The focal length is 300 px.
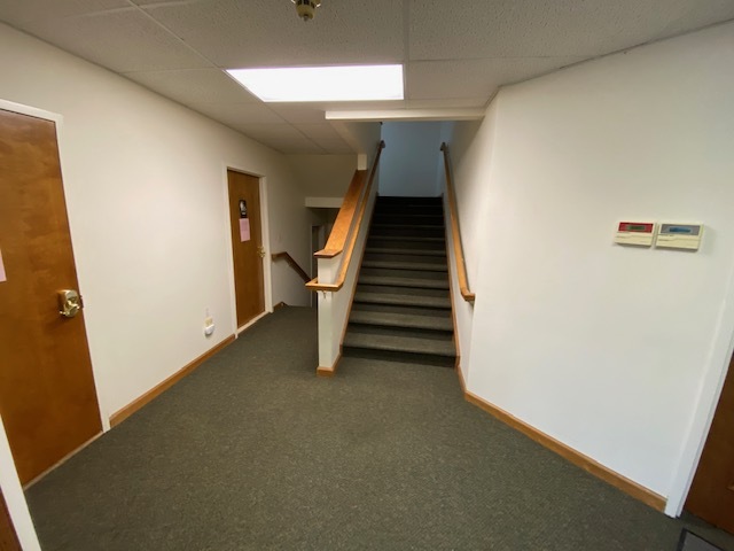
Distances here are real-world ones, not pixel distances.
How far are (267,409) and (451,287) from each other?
85.5 inches

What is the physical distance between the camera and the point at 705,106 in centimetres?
123

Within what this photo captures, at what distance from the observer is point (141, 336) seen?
6.91ft

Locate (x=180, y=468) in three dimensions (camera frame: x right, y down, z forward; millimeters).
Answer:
(-1028, 1066, 1636)

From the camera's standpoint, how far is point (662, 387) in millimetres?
1431

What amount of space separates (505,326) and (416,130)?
4698mm

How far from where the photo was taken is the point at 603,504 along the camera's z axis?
1487 mm

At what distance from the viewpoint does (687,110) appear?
127cm

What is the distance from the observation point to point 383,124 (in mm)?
5832

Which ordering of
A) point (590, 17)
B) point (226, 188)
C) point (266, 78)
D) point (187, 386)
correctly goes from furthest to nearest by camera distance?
point (226, 188), point (187, 386), point (266, 78), point (590, 17)

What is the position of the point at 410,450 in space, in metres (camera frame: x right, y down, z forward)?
(0.26, 1.07, 1.81)

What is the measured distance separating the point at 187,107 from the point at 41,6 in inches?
49.4

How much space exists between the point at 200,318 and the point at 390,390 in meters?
1.83

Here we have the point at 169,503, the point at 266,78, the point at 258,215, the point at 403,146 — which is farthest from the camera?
the point at 403,146

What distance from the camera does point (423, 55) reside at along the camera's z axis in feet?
4.90

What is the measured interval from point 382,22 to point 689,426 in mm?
2283

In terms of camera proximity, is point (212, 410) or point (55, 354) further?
point (212, 410)

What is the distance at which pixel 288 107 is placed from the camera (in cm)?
231

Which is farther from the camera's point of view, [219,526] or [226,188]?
[226,188]

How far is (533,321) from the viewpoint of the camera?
185 cm

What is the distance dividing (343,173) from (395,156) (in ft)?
5.30

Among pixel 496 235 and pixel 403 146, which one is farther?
pixel 403 146

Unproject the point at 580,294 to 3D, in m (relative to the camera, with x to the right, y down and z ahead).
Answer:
(1.18, 0.10, 1.64)
